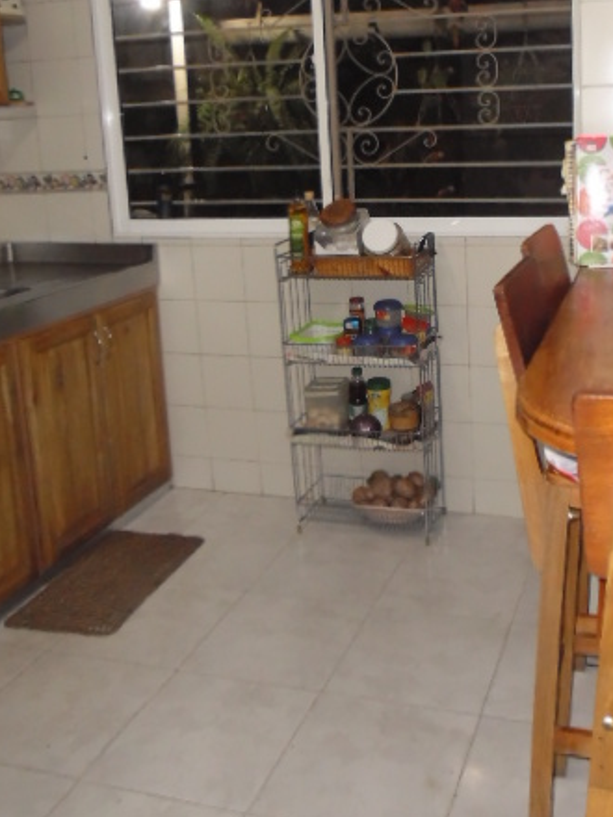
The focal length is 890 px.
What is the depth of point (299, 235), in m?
2.911
